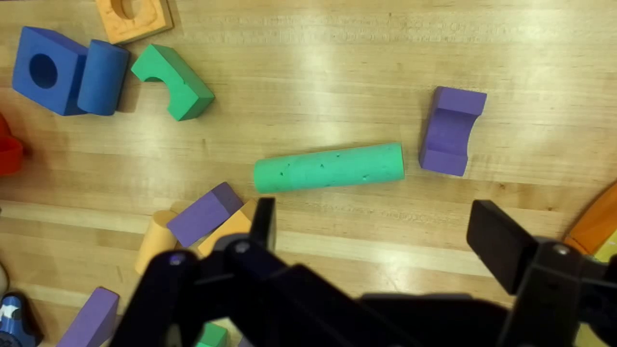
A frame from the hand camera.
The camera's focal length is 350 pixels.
1. In this photo, which way should my eyes move to go from the purple arch to the orange block at <231, 228>, right or left?
Options: left | right
left
2. A sideways reach starts at the orange block at <231, 228> and ends at the purple arch. Which image direction is that, right or left?
Options: right | left
right
3. Which way, left or right, should the view swing so the shot moves off the long green cylinder at <330, 168> and onto the purple brick at <205, 214>?
Options: left | right
left
4. To help a person at the camera spot the long green cylinder at <330, 168>, should I tell them it's right or left of the blue cylinder at <103, 77>?
Options: right | left
right
5. Suppose the image is mirrored across its vertical midline. Is the purple brick at <205, 214> then left or right of centre?
Options: left | right
right
